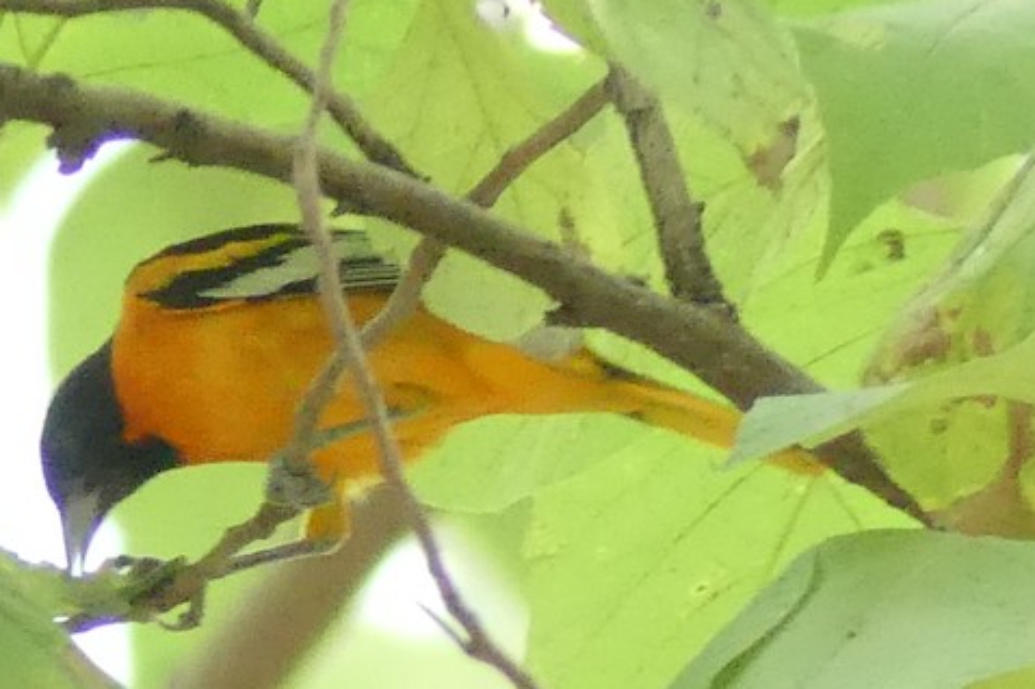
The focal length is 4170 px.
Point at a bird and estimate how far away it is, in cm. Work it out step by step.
Position in the image: (267, 354)
Endpoints: (48, 401), (804, 456)
Apparent size = √((804 − 48)² + (456 − 401)²) = 758 px
True size ≈ 16.0 cm
Depth = focal length × true size / apparent size = 4170 × 16.0 / 758 = 88.0 cm
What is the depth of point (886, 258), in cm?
55.8
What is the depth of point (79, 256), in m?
0.609
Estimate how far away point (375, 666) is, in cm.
96.4
